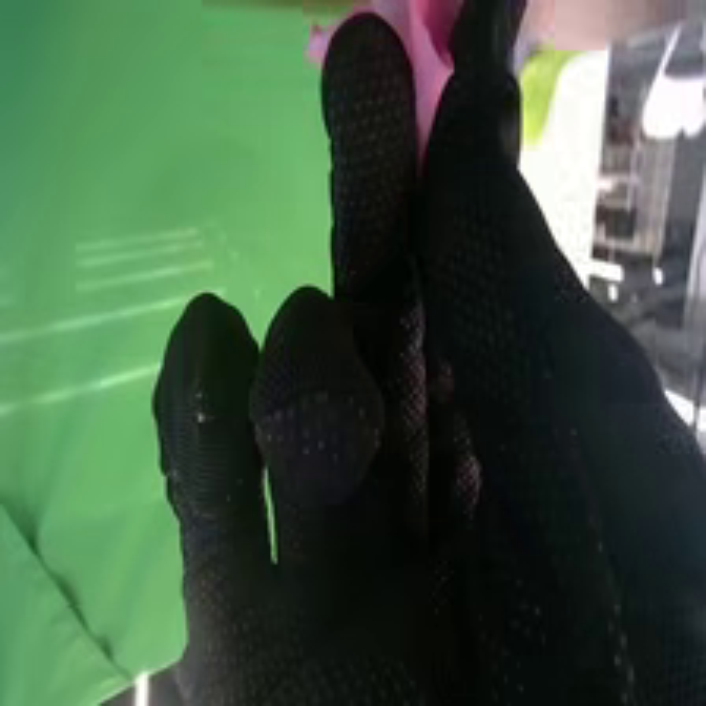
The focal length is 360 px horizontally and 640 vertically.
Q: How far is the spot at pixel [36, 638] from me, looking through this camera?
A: Roughly 1096 millimeters
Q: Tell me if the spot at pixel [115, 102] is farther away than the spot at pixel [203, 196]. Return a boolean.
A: False
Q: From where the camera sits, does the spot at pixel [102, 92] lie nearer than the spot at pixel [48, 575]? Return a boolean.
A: True
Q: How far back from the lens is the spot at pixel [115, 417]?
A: Roughly 1065 millimeters
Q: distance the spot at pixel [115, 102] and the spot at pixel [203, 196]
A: Roughly 239 millimeters
